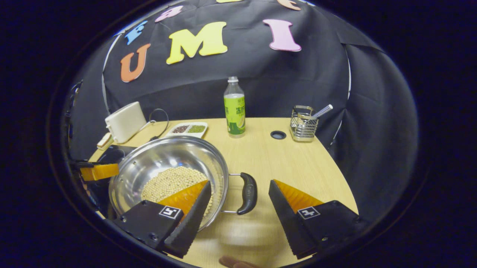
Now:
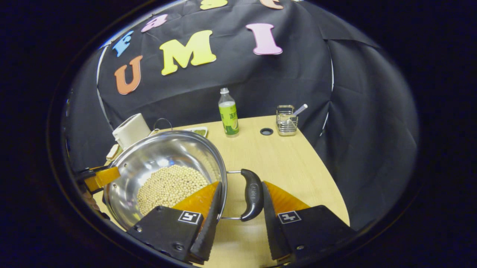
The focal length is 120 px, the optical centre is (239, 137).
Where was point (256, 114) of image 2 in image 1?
[267, 115]
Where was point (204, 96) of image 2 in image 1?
[209, 90]
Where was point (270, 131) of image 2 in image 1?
[283, 135]
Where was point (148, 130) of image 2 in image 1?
[144, 121]
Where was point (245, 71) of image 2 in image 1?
[259, 66]
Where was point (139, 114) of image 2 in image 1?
[136, 103]
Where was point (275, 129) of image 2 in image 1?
[288, 133]
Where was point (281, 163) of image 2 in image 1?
[295, 176]
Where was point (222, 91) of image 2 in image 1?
[230, 79]
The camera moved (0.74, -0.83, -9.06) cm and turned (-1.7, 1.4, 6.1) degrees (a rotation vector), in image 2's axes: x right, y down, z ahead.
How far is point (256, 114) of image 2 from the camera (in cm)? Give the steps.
Match in image 1: (267, 115)
Lens distortion: small
Without the rotation = (267, 115) rotated by (1.7, -1.4, -6.1) degrees = (261, 109)
Shift in x = 261 − 256 = 5 px, too small to triangulate
Depth ≈ 73.3 cm
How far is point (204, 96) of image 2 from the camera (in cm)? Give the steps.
Match in image 1: (209, 90)
Lens distortion: too large to triangulate
Depth ≈ 65.8 cm
